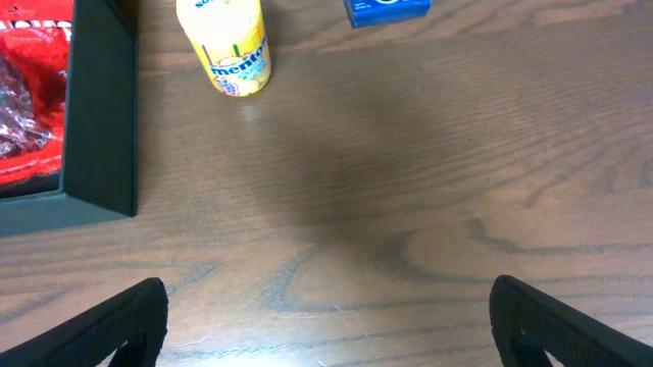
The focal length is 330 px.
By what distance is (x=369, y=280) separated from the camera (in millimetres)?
257

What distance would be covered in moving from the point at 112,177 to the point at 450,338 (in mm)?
277

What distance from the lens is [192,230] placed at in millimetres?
264

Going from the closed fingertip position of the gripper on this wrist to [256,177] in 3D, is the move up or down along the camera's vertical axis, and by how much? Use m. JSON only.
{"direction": "up", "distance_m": 0.038}

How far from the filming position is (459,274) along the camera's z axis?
0.260 metres

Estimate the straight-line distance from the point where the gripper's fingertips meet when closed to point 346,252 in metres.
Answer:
0.170

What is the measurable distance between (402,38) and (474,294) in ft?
0.788

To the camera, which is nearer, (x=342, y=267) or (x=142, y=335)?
(x=142, y=335)

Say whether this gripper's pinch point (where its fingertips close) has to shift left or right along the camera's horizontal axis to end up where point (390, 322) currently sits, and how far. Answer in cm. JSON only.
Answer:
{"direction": "right", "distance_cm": 5.1}

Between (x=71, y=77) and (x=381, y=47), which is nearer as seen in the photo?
(x=71, y=77)

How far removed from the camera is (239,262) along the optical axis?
25.8cm

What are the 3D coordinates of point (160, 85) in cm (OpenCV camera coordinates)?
(-14.9, -8.9, 30.1)

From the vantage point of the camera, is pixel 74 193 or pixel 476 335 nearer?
pixel 74 193

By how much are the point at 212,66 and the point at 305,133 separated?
0.299 feet

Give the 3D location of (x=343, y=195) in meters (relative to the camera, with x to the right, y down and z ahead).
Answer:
(0.016, 0.011, 0.276)

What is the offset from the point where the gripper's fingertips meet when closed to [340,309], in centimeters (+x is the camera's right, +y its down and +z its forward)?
(1.3, 6.2, 15.6)

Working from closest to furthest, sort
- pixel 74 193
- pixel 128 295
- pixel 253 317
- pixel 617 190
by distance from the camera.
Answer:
pixel 128 295, pixel 74 193, pixel 253 317, pixel 617 190

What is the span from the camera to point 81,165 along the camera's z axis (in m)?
0.205

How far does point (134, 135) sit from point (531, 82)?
36.5 cm

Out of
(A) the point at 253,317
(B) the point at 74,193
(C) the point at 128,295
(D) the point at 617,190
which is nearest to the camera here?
(C) the point at 128,295

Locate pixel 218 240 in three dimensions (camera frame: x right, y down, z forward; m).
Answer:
(-0.083, 0.046, 0.262)

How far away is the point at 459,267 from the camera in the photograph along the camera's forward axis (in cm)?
26.1

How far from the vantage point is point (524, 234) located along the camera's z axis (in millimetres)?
270

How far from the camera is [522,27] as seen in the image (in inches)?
12.94

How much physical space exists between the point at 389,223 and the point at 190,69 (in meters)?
0.228

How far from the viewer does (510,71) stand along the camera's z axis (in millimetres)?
313

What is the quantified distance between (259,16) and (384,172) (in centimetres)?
15.3
